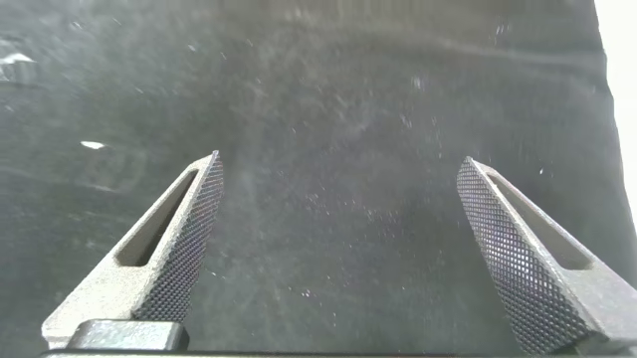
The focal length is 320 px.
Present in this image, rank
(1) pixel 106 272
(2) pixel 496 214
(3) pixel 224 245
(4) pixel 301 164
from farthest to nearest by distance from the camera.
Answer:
(4) pixel 301 164 → (3) pixel 224 245 → (2) pixel 496 214 → (1) pixel 106 272

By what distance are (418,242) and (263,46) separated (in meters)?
0.246

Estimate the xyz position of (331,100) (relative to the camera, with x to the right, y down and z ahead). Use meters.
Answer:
(0.015, -0.078, 0.311)

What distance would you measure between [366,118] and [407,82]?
5.9 centimetres

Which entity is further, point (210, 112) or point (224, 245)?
point (210, 112)

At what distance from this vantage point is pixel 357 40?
341 millimetres

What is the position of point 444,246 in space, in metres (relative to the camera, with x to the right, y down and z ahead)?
(0.105, 0.052, 0.264)

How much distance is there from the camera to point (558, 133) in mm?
295

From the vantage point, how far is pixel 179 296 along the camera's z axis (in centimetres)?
9.0

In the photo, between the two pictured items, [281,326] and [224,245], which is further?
[224,245]

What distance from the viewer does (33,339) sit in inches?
9.68

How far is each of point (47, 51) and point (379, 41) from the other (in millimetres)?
347

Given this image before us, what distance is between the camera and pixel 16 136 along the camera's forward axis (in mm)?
301

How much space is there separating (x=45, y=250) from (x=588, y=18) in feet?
1.871

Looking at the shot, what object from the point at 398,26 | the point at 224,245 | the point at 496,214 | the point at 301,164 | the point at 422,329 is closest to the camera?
the point at 496,214

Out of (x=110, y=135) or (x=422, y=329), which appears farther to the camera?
(x=110, y=135)

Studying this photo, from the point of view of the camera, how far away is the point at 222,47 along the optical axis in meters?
0.335

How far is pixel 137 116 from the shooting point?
307 millimetres

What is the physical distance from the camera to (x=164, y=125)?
0.304 metres

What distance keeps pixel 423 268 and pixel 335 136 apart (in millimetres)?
136

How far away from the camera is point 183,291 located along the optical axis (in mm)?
92

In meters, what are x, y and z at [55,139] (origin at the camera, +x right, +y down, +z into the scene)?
(-0.244, -0.040, 0.300)

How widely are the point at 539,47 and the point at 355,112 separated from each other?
8.15 inches
